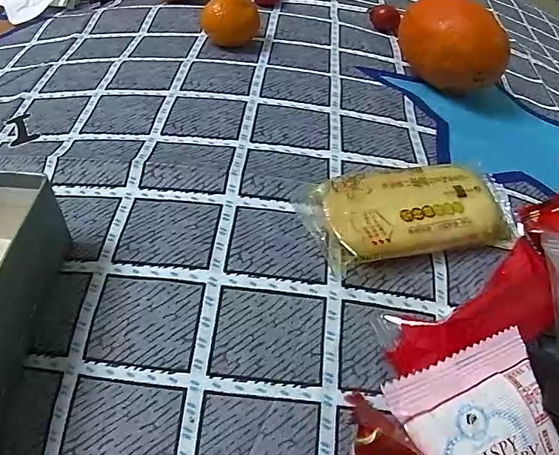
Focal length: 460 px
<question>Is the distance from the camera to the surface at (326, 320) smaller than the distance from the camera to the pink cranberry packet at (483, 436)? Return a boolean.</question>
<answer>False</answer>
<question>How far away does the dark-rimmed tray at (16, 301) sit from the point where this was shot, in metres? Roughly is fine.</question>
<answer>0.13 m</answer>
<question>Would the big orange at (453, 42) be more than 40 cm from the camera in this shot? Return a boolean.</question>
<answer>False</answer>
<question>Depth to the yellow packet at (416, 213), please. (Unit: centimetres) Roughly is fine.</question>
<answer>17 cm</answer>
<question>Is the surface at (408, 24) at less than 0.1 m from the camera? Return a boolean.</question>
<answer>False</answer>
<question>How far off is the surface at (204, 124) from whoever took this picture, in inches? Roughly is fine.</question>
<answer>9 in</answer>
